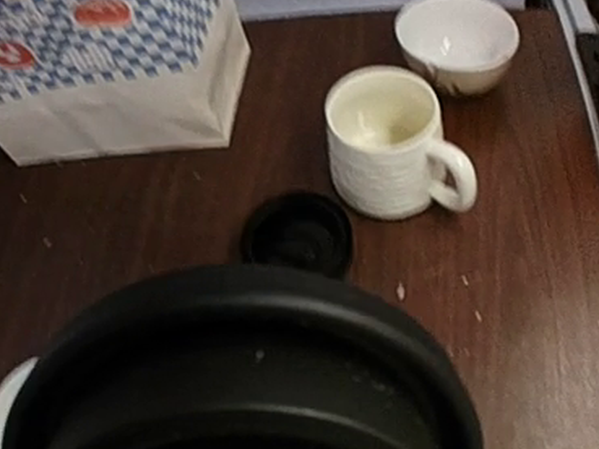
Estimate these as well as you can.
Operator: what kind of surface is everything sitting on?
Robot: a dark brown wood-look tabletop
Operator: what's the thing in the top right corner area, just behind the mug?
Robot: a small white bowl
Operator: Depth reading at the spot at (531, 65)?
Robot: 535 mm.
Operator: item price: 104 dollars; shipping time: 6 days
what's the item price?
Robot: 104 dollars
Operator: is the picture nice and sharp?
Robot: no, it's a bit blurry and grainy overall.
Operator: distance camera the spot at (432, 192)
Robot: 446 mm.
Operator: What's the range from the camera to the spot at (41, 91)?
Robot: 497 mm.
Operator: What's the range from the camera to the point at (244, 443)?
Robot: 68 mm.
